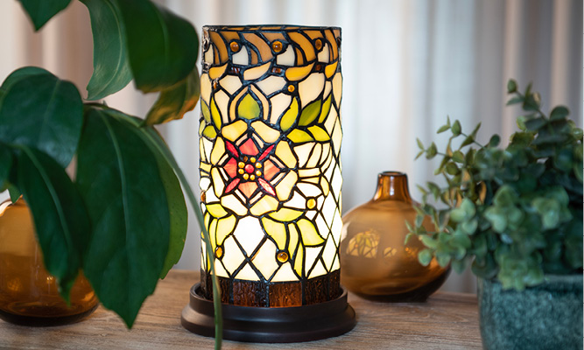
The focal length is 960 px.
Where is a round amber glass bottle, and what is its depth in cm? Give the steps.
Location: (386, 248)
Edge pixels: (379, 174), (396, 301)
Apparent size = √((396 − 379)² + (301 − 174)²) = 128 px
Physical size ≈ 12.4 cm
Depth = focal length × physical size / apparent size = 960 × 12.4 / 128 = 93.0 cm
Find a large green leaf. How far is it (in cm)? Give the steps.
Location: (123, 213)
Edge pixels: (105, 110), (133, 322)
Apparent size = √((133 − 105)² + (322 − 110)²) = 214 px
Physical size ≈ 15.4 cm
Depth = focal length × physical size / apparent size = 960 × 15.4 / 214 = 69.1 cm
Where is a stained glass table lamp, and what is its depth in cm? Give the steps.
Location: (271, 183)
Edge pixels: (271, 25), (271, 340)
Apparent size = 340 − 25 = 315 px
Physical size ≈ 26.9 cm
Depth = focal length × physical size / apparent size = 960 × 26.9 / 315 = 82.0 cm
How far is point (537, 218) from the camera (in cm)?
65.1
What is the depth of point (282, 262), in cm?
81.8
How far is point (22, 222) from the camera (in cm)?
83.7
